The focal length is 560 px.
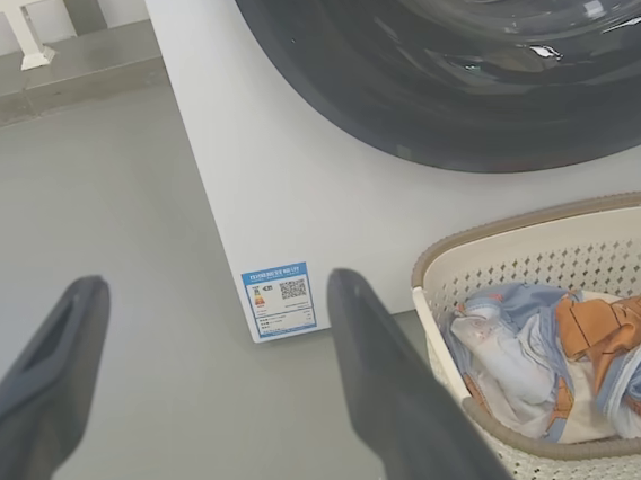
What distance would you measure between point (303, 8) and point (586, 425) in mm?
401

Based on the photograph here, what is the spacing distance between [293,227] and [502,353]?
212 mm

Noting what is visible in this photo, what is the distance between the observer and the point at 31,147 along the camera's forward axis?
3.217 feet

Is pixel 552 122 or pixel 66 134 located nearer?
pixel 552 122

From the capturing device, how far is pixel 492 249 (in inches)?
22.58

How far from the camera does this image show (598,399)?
488 millimetres

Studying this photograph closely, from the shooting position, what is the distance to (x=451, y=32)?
40.0 centimetres

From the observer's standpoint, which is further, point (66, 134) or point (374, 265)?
point (66, 134)

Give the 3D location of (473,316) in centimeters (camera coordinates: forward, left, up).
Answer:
(52.8, -13.2, -6.8)

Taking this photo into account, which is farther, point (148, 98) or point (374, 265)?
point (148, 98)

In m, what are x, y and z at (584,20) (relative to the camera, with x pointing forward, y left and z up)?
(0.439, -0.198, 0.167)

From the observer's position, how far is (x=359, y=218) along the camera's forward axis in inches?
20.80

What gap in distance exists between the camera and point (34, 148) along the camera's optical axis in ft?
3.198

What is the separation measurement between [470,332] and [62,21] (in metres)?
1.026

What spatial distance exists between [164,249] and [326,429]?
0.345 metres

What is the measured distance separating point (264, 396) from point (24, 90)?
813mm

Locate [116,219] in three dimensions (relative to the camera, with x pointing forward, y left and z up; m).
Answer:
(0.822, 0.318, 0.029)

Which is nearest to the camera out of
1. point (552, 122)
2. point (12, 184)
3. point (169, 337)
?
point (552, 122)

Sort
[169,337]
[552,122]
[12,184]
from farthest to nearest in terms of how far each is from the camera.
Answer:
[12,184]
[169,337]
[552,122]

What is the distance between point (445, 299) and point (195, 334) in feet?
0.965

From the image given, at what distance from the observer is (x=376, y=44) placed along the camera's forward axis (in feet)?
1.224

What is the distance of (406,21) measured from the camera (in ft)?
1.241

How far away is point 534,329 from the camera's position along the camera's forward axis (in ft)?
1.740
